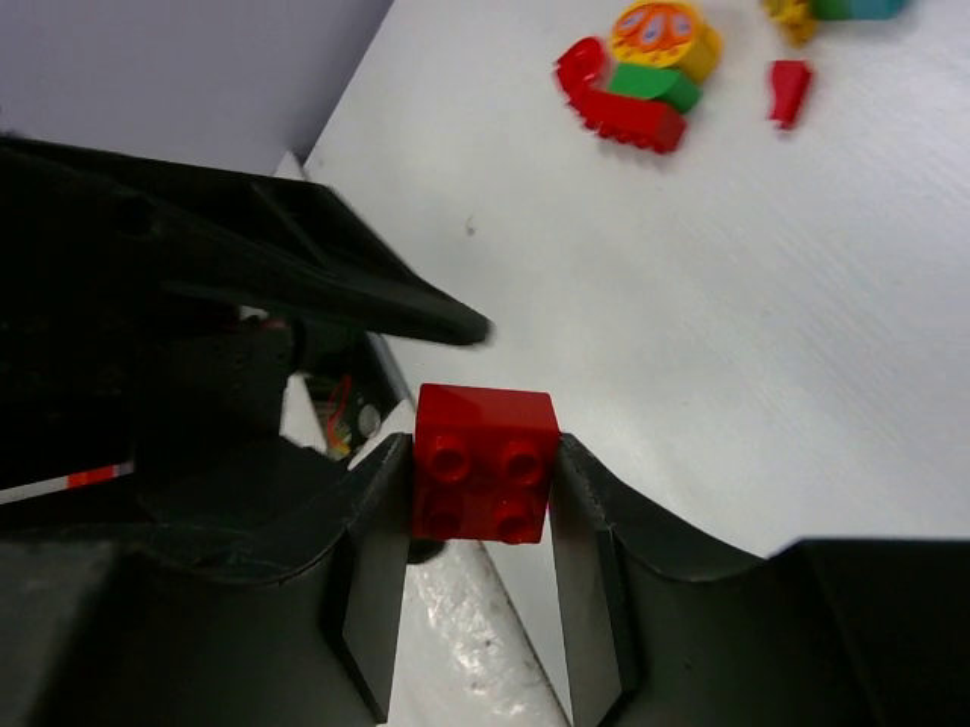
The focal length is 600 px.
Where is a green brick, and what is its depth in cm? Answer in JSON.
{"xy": [652, 84], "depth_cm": 35.4}
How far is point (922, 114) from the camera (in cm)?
28.6
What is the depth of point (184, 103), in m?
0.638
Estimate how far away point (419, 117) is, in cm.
56.1
